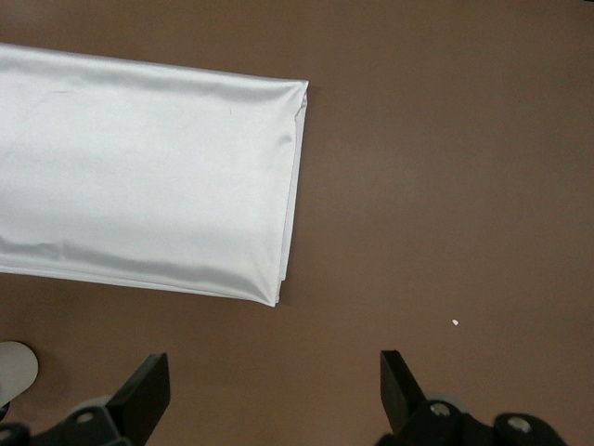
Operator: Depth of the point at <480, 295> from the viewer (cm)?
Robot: 57.4 centimeters
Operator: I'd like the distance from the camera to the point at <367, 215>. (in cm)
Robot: 56.7 centimeters
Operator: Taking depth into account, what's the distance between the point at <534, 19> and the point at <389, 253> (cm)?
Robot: 42.1 centimeters
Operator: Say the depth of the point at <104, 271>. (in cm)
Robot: 56.6 centimeters
